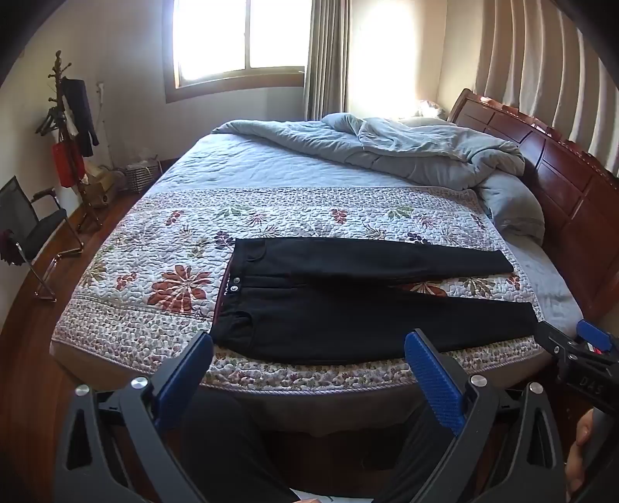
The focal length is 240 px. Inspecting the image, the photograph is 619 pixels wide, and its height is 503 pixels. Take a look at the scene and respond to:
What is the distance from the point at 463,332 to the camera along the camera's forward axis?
46.3cm

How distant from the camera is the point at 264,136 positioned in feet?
4.44

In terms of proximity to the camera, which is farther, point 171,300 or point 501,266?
point 501,266

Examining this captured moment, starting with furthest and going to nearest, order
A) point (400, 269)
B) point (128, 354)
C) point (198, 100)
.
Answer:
point (198, 100)
point (400, 269)
point (128, 354)

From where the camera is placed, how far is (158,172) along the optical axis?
1.95 metres

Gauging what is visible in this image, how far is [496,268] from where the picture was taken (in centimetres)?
60.3

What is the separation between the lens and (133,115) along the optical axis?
63.27 inches

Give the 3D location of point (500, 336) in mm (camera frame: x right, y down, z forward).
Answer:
(490, 189, 442)

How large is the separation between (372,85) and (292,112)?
789 millimetres

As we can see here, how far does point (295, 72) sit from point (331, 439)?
8.467ft

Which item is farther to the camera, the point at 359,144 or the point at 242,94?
the point at 242,94

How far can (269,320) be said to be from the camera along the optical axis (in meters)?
0.48

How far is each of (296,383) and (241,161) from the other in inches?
44.90

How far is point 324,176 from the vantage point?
41.21 inches

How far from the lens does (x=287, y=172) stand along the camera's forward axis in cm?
107.5

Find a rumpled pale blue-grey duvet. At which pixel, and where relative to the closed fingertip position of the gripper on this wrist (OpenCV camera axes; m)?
(406, 151), offset (0.453, -0.553, 0.819)

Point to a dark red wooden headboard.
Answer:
(560, 185)

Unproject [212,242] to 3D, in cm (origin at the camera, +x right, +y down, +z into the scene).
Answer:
(-28.7, -6.3, 66.7)

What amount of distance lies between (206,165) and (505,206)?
146.7cm
